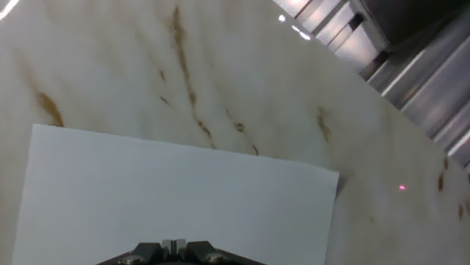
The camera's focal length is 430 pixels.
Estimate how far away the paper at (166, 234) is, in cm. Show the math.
Physical size: about 29.2 cm
Endpoints: (19, 214), (323, 257)
Size in the image = sqrt((323 - 19)^2 + (257 - 214)^2) = 307 px
Distance from the camera = focal length * physical size / size in the image = 430 * 29.2 / 307 = 40.9 cm
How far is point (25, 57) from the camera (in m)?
0.427
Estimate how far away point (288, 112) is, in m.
0.404
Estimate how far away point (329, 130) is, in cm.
40.0
